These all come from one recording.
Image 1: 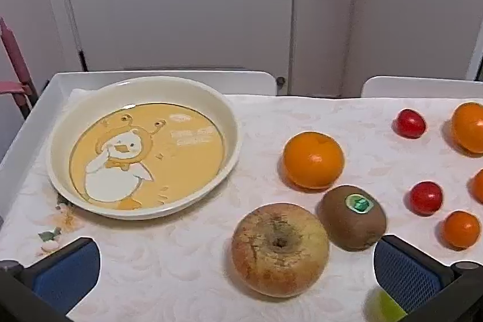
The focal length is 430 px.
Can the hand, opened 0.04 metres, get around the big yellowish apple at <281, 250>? no
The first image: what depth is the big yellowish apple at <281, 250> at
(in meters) 0.289 metres
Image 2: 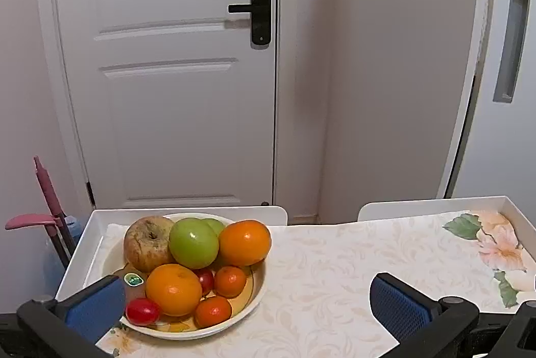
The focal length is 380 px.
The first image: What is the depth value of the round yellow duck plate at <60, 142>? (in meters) 0.416 metres
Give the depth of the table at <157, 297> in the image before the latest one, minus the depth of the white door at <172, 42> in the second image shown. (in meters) -0.866 metres
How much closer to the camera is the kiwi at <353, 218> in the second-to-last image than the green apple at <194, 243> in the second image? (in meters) 0.056 metres
